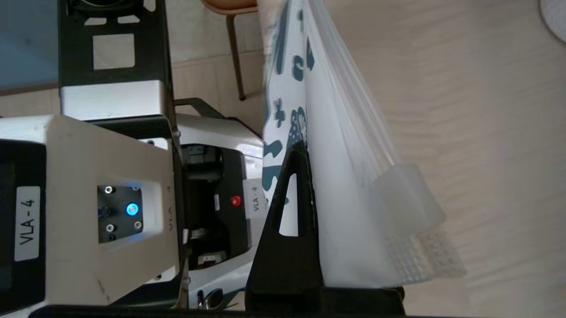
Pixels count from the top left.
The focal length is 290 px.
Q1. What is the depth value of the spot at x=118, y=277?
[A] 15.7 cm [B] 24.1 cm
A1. B

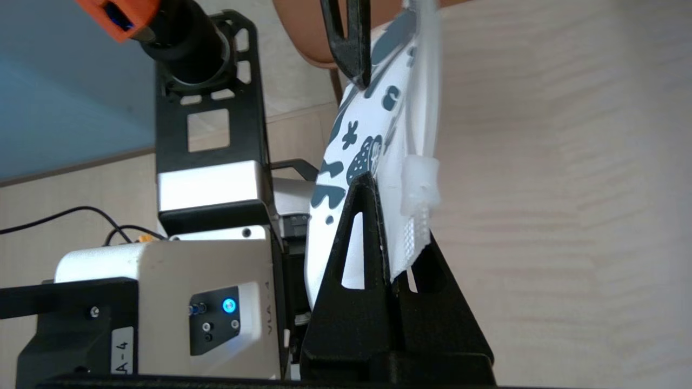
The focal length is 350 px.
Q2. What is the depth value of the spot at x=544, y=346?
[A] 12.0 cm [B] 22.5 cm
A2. B

